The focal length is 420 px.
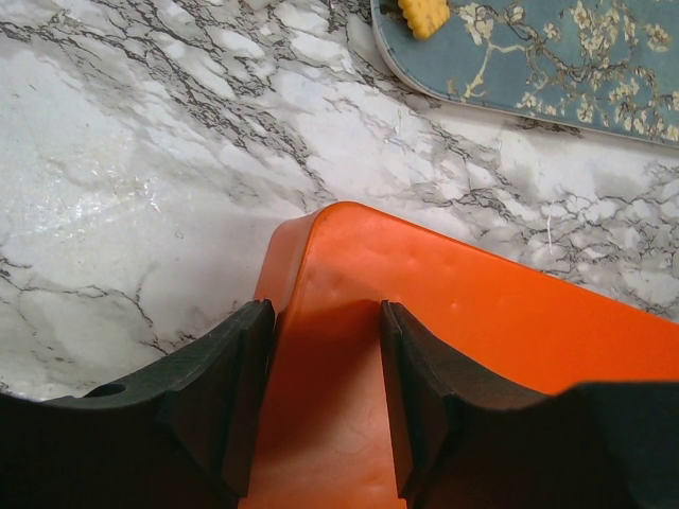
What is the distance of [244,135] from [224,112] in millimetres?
13

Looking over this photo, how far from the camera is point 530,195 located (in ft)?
0.888

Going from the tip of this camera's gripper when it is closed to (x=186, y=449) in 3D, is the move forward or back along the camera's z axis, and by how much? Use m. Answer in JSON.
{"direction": "back", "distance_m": 0.081}

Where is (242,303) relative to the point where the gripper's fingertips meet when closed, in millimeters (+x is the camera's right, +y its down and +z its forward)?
(-40, 2, 46)

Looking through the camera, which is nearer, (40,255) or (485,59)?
(40,255)

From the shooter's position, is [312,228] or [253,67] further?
[253,67]

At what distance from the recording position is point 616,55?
0.977 feet

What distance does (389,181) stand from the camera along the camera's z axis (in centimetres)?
22.7

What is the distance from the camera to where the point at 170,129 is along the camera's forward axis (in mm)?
182

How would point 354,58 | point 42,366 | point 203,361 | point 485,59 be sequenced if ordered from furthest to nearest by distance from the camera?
point 485,59 > point 354,58 > point 42,366 > point 203,361

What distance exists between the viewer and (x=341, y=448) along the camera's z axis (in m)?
0.145

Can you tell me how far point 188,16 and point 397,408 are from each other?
7.37 inches

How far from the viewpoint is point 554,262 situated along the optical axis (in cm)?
27.9

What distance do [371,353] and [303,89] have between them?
0.448 ft

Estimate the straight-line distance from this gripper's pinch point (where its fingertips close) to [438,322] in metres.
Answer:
0.043

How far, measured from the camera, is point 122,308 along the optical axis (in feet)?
0.572

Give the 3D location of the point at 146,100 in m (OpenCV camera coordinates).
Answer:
(-0.085, -0.069, 0.179)

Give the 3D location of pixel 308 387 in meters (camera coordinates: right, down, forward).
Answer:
(-0.012, 0.043, 0.139)

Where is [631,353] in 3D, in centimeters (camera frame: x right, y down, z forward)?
(13.8, 4.5, 19.7)

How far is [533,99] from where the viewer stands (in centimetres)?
26.5

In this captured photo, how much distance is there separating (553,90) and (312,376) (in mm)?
251

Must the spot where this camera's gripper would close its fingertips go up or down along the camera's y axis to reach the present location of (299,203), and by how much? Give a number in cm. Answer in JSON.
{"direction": "up", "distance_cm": 4.7}

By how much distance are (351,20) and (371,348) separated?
174 millimetres

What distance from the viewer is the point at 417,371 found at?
0.278 ft

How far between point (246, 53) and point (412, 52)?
91 mm

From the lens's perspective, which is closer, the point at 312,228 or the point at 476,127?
the point at 312,228

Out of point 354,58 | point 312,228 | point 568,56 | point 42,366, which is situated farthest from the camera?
point 568,56
